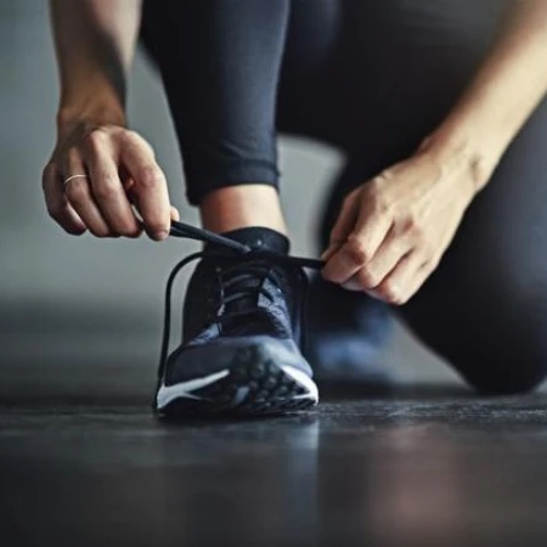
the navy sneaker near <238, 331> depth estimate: 120.2 centimetres.
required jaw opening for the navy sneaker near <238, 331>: 8.7 centimetres.
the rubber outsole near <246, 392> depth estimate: 117.3 centimetres.
